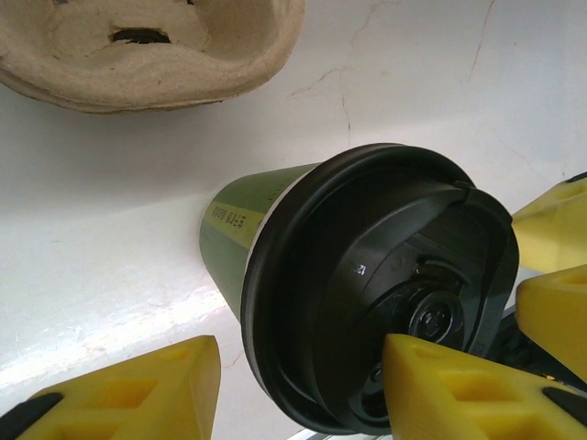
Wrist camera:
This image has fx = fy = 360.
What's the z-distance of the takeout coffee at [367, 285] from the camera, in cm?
8.7
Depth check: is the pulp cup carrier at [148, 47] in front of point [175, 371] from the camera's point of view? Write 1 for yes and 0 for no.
0
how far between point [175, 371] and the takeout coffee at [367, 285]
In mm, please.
46
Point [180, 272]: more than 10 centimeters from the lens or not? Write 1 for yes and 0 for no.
1
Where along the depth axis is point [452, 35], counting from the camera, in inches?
10.3
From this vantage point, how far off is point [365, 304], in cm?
8.8
